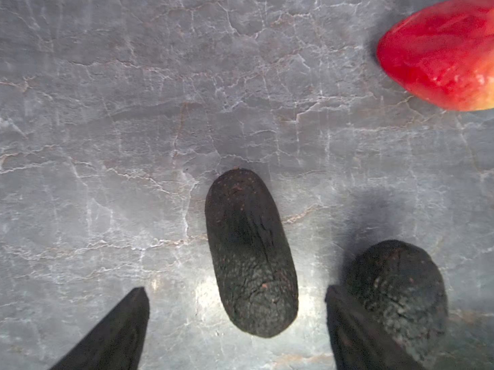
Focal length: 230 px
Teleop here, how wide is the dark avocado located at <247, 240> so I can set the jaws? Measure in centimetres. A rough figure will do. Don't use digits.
Four centimetres.
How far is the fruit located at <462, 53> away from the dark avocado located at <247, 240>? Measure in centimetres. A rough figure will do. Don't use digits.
Fourteen centimetres.
